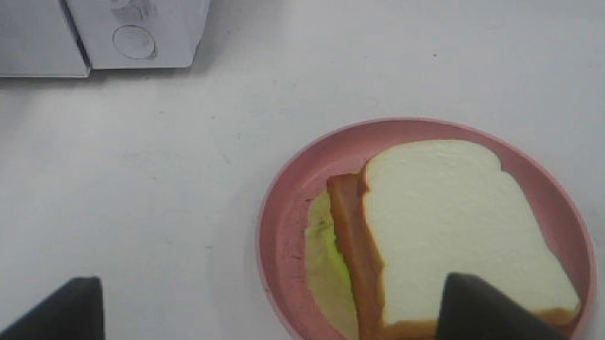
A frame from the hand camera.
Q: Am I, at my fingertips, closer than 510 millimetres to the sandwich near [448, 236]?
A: Yes.
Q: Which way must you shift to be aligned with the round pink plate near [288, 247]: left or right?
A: Right.
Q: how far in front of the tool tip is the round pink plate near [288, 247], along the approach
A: About 10.2 inches.
